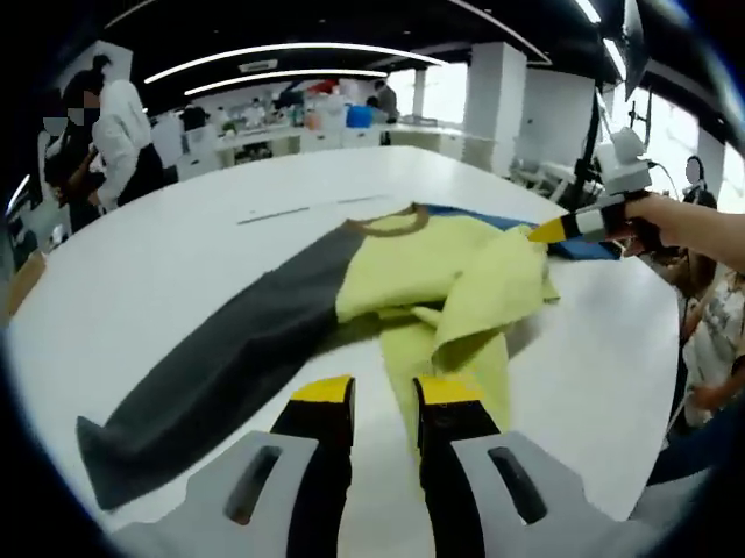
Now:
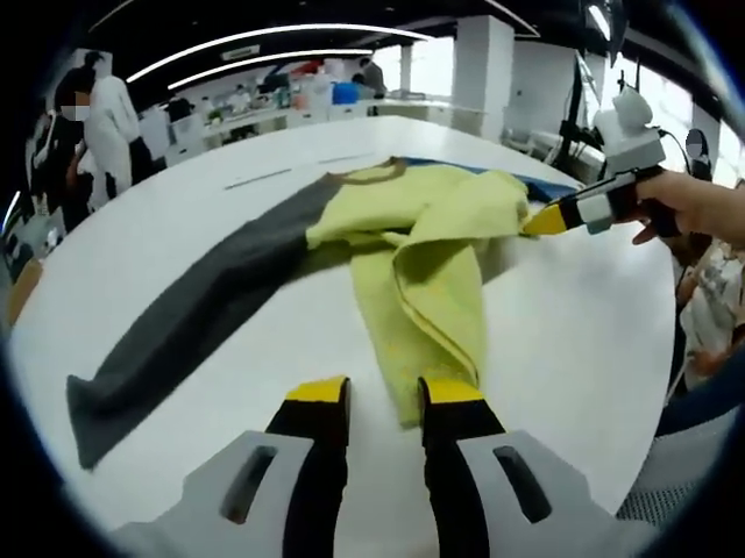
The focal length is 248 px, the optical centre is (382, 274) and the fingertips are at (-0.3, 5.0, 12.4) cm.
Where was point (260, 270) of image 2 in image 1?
[286, 342]
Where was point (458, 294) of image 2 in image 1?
[487, 382]
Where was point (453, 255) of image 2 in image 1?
[484, 343]
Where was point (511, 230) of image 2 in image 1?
[537, 304]
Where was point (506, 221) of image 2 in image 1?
[533, 295]
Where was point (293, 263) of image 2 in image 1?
[321, 335]
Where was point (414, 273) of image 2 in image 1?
[448, 362]
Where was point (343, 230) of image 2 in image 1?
[375, 305]
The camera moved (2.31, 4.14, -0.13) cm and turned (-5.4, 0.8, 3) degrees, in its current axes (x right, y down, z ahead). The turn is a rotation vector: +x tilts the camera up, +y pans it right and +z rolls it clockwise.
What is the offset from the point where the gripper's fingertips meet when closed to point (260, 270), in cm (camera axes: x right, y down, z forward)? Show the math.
Match in image 1: (286, 342)
Lens distortion: too large to triangulate
Depth ≈ 16.9 cm
Right of the camera ≈ -9.1 cm
Down from the camera ≈ -0.3 cm
Offset = (right, down, depth) - fingertips = (-9.1, -0.3, 16.9) - (-0.3, 5.0, 12.4) = (-8.8, -5.3, 4.5) cm
Is that point where the fingertips would close? no
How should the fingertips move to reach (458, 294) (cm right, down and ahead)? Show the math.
Match in image 1: (487, 382)
Lens distortion: too large to triangulate
Depth ≈ 14.8 cm
Right of the camera ≈ 4.7 cm
Down from the camera ≈ 1.3 cm
Offset = (right, down, depth) - fingertips = (4.7, 1.3, 14.8) - (-0.3, 5.0, 12.4) = (5.0, -3.7, 2.4) cm
Is that point where the fingertips would close? no
